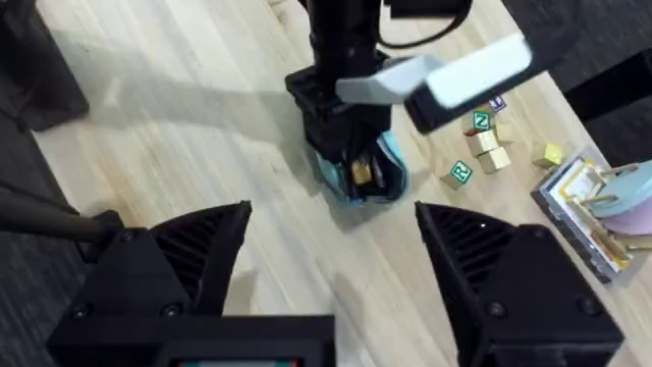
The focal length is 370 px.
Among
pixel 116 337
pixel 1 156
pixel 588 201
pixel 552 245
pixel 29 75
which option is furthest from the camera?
pixel 1 156

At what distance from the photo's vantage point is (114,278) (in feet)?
0.392

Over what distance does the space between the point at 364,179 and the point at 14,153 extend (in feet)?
4.622

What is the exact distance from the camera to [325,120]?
33.9 centimetres

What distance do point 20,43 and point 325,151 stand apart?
418 millimetres

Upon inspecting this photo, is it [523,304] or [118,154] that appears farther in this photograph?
[118,154]

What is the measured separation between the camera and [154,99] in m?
0.501

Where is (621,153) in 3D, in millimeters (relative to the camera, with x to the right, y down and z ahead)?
(1424, -121, 1818)

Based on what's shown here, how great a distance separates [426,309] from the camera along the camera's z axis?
0.525 m

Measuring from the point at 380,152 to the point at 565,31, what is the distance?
0.257 metres

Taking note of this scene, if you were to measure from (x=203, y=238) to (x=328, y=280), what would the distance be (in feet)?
1.217

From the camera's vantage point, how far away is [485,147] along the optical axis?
0.573 metres

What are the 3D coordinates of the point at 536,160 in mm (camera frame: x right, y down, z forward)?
(339, -29, 614)

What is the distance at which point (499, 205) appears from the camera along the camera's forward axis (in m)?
0.590

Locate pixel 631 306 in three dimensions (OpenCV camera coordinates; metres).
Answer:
(0.488, 0.208, 0.604)

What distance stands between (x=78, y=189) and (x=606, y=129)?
2.173 meters

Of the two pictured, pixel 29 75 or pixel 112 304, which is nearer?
pixel 112 304

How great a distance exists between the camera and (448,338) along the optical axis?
52.3 cm

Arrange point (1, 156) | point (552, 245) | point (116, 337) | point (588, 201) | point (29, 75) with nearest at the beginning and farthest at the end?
point (116, 337) < point (552, 245) < point (29, 75) < point (588, 201) < point (1, 156)

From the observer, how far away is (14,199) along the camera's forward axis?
261 mm

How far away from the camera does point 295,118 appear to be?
543 millimetres

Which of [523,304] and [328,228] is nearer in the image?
[523,304]

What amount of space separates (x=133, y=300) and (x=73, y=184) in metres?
0.430
